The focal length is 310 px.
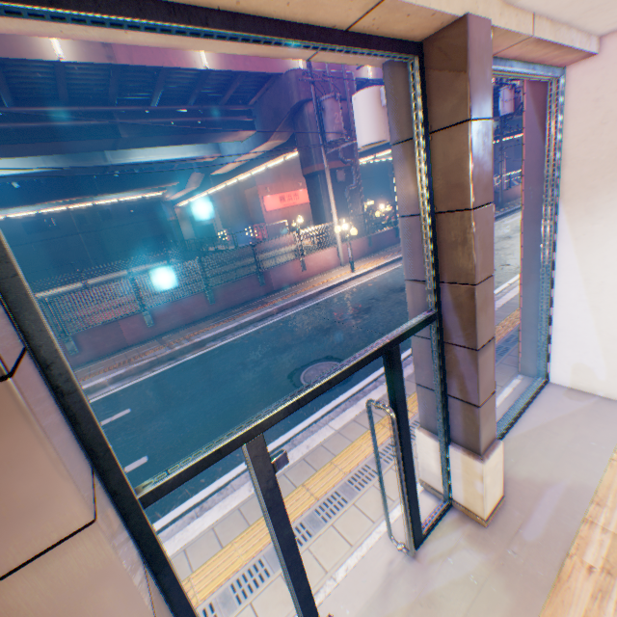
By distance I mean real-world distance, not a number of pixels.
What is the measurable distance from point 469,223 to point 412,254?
56cm

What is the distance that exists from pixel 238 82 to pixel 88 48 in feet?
19.9

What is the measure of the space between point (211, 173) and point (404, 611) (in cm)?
2743

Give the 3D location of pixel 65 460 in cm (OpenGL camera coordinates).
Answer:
(-78, -49, -99)

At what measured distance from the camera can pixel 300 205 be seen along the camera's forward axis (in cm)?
3569

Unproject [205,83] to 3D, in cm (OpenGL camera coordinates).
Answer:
(-459, 1007, -1380)

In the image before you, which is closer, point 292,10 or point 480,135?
point 292,10

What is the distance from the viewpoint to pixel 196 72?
43.8 ft

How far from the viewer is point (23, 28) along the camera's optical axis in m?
1.20

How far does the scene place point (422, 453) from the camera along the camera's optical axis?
3490mm

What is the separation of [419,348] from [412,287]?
0.63m

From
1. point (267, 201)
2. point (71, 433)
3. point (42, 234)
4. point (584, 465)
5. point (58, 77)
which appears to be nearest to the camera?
point (71, 433)

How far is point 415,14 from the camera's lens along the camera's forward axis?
5.64 ft

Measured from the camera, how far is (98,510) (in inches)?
43.5

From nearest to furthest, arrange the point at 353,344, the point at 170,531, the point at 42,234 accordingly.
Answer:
the point at 170,531 → the point at 353,344 → the point at 42,234

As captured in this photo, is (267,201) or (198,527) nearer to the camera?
(198,527)

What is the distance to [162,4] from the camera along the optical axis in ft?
3.92

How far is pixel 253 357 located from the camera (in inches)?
332

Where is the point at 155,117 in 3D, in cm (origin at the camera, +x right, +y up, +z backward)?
(-737, 923, -1488)

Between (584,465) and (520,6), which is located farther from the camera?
(584,465)

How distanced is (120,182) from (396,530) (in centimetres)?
3370

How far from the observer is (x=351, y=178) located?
1730 cm

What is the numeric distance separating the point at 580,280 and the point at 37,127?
17.9 metres
